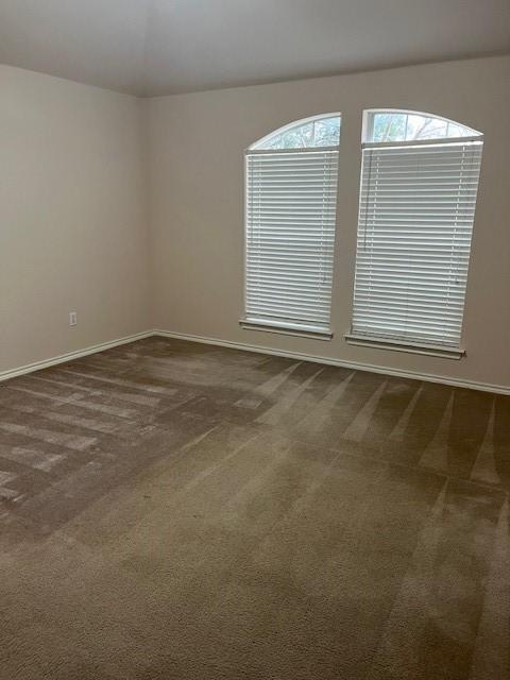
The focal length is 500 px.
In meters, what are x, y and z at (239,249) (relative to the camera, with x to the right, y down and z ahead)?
(-0.15, -0.88, 4.89)

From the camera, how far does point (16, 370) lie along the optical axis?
4188 mm

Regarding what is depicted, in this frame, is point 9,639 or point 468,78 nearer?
point 9,639

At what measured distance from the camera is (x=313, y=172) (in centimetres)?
440

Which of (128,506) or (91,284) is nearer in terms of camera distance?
(128,506)

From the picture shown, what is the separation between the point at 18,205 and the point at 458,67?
11.5 ft

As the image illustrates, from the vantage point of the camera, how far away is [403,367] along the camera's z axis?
4.32 m

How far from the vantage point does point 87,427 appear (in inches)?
127

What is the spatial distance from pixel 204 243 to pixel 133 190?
0.91 meters

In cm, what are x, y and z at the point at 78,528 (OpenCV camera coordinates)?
(-78, 84, 223)

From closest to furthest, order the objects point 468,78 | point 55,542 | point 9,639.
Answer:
point 9,639, point 55,542, point 468,78

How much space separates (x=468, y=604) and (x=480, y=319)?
101 inches

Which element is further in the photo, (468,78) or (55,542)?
(468,78)

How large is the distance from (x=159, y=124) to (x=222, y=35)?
1.40m

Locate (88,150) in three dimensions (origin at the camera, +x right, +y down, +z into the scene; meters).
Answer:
(-1.50, -1.71, 4.54)

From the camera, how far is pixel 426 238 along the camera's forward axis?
4.03 meters

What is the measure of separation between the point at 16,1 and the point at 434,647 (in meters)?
4.15

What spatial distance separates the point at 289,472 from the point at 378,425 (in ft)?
2.92

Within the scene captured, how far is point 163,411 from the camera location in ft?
11.5

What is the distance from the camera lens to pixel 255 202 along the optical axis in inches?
187

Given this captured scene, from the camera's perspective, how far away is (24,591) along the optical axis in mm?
1862

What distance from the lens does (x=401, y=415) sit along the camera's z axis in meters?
3.51

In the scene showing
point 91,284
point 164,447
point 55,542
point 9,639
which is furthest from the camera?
point 91,284
